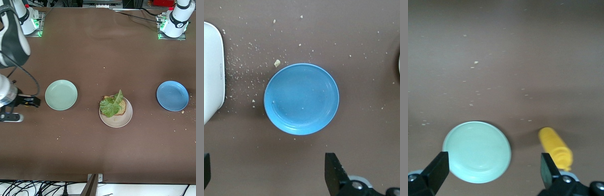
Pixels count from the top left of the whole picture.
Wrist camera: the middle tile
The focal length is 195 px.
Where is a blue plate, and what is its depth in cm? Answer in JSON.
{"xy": [302, 99], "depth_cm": 52.7}
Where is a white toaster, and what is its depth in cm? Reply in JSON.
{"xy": [204, 61], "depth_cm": 36.4}
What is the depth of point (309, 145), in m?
0.57
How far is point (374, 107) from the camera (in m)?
0.55
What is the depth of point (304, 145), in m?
0.57
